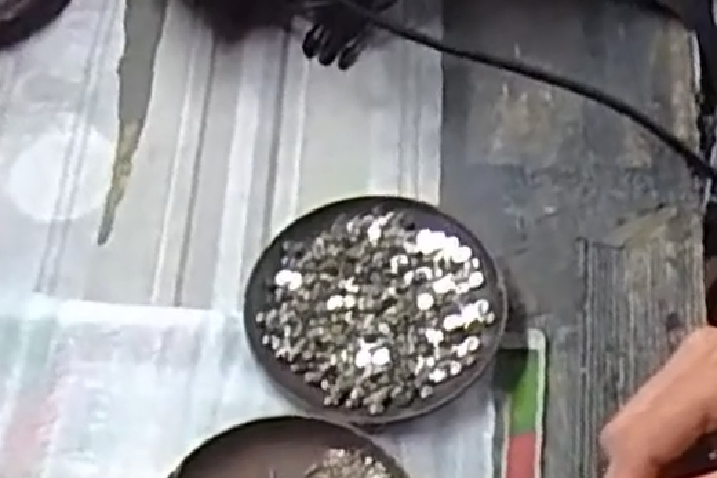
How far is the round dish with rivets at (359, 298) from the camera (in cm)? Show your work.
Opposite edges: (242, 313), (508, 313)
Real span ~ 12.4 cm
Span in pixels = 508 - 242 = 266 px
Focal length ~ 960 px
Distance = focal length * real span / span in pixels = 960 * 12.4 / 266 = 44.8 cm
